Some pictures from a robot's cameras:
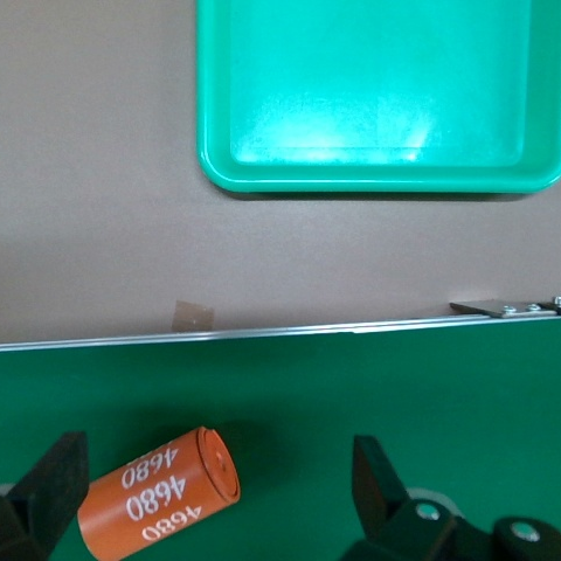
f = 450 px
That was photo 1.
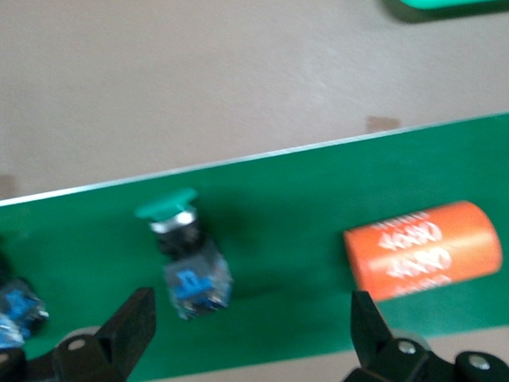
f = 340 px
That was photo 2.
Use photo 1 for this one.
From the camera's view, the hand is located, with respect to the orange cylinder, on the right.
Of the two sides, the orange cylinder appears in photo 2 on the right.
